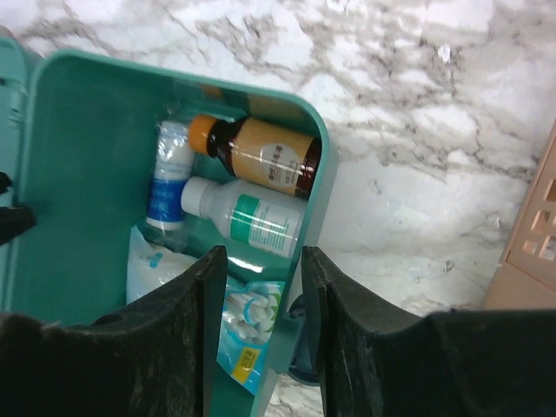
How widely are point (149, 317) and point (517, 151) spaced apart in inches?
10.08

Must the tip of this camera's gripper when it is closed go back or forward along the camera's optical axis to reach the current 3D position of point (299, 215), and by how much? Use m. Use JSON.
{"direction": "forward", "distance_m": 0.078}

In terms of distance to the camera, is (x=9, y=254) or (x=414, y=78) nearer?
(x=9, y=254)

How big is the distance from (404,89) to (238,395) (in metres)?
0.26

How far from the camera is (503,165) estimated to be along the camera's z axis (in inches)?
9.25

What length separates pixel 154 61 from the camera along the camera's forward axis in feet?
0.95

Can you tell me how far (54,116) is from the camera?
0.19m

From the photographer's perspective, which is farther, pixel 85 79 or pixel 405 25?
pixel 405 25

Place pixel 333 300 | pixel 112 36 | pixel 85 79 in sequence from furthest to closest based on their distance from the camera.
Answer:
pixel 112 36 → pixel 85 79 → pixel 333 300

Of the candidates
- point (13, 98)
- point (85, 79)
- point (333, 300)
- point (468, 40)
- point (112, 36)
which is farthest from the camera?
point (112, 36)

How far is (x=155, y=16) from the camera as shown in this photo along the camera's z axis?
0.933ft

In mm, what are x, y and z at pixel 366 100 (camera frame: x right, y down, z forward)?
(64, -81, 252)

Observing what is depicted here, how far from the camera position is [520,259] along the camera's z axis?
0.22 metres

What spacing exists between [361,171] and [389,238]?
0.180 feet

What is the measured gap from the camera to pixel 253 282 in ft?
0.90

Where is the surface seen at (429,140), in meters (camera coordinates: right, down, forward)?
(0.108, -0.050, 0.245)

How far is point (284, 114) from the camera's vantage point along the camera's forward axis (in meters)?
0.19

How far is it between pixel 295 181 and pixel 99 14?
240 millimetres

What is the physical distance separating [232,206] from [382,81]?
14.2 cm

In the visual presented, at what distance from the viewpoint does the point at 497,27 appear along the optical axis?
0.23 m

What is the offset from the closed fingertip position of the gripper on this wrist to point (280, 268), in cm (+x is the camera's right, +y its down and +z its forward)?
(0.7, 2.8, 12.6)

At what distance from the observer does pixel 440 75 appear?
23.8cm

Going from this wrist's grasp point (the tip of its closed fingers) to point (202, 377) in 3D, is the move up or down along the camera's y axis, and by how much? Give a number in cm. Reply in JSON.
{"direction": "down", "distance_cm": 2.9}

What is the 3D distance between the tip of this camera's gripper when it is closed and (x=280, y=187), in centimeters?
8.9

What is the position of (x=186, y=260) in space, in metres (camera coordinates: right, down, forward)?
(-0.074, 0.040, 0.270)

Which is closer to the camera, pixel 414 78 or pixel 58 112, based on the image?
pixel 58 112

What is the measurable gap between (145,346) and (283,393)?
0.28 metres
